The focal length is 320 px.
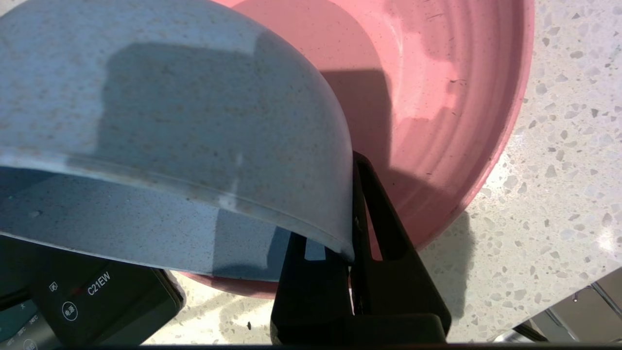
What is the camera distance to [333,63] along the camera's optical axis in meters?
0.15

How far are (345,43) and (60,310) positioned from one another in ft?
0.80

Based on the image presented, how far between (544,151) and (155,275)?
7.99 inches

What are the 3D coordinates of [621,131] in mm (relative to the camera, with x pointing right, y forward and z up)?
(119, 120, 19)

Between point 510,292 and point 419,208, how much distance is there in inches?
2.13

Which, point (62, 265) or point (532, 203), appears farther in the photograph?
point (62, 265)

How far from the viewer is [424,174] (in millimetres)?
136

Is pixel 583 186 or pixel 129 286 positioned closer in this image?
pixel 583 186

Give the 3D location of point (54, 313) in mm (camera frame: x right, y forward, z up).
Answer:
(-171, 209, -89)

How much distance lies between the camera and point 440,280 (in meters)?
0.14

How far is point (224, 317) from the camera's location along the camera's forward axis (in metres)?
0.18

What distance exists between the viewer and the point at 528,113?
0.423 feet

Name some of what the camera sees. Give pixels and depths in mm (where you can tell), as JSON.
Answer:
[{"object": "salmon-pink plate", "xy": [437, 97], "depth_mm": 134}, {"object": "speckled countertop", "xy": [559, 169], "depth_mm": 127}, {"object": "black appliance", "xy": [97, 296], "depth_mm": 195}, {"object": "pale blue bowl", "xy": [170, 121]}]

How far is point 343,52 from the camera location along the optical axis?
0.14 meters

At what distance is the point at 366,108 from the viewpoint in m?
0.14

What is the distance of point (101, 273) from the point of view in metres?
0.19

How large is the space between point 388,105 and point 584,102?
0.247 feet
